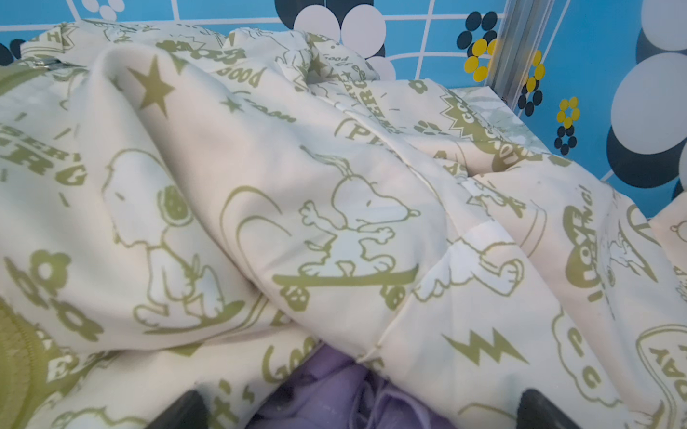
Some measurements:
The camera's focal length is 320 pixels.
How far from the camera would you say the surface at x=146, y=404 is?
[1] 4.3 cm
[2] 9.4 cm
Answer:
[2]
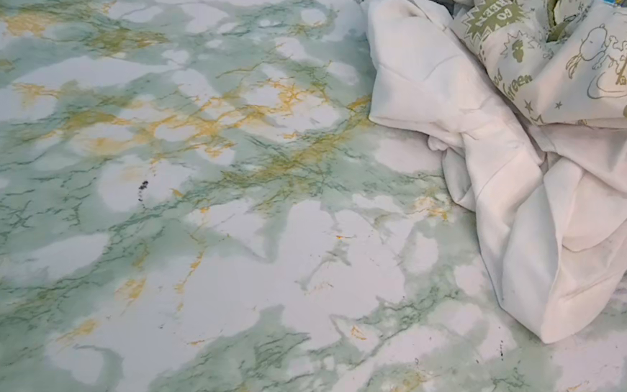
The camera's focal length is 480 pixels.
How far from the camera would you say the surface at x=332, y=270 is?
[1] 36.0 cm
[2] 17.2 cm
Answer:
[1]
